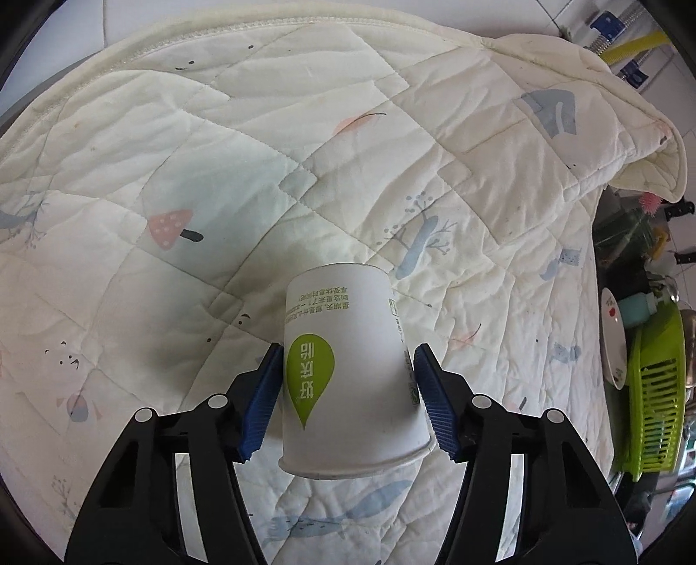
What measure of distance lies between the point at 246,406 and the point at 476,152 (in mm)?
181

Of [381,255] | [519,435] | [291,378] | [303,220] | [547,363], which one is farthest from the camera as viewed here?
[547,363]

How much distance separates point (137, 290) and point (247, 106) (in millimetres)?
111

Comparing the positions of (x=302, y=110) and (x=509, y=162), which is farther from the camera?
(x=509, y=162)

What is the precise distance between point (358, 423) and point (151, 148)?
149 mm

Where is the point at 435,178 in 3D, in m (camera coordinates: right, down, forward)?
(0.053, -0.064, 0.153)

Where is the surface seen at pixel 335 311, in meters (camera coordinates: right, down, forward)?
(-0.006, 0.012, 0.106)

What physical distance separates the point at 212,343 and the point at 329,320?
7.0 centimetres

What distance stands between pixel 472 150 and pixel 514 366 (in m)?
0.179

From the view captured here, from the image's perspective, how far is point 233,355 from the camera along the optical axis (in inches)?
5.05

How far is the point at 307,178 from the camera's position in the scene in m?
0.141

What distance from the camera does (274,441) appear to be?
0.121m

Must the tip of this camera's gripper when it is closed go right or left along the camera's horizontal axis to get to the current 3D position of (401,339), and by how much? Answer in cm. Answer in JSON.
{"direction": "right", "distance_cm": 2.2}

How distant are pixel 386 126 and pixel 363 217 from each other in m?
0.057

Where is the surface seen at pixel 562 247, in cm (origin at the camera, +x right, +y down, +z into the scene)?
(24.1, -3.7, 23.4)

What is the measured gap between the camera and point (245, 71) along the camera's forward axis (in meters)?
0.085

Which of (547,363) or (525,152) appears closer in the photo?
(525,152)

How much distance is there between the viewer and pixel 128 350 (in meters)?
0.105

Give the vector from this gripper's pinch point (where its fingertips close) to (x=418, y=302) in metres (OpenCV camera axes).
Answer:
(0.047, -0.020, 0.048)

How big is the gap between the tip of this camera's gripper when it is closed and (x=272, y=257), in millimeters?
65

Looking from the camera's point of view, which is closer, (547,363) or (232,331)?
(232,331)

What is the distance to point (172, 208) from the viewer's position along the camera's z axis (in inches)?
4.53

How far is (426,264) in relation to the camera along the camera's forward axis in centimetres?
17.7

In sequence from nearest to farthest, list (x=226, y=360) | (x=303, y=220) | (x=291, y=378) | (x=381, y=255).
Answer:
1. (x=291, y=378)
2. (x=226, y=360)
3. (x=303, y=220)
4. (x=381, y=255)

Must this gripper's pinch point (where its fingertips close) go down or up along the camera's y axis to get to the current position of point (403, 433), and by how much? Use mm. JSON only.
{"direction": "down", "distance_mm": 21}

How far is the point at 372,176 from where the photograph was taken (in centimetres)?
14.8

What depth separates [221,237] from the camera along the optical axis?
13.1 cm
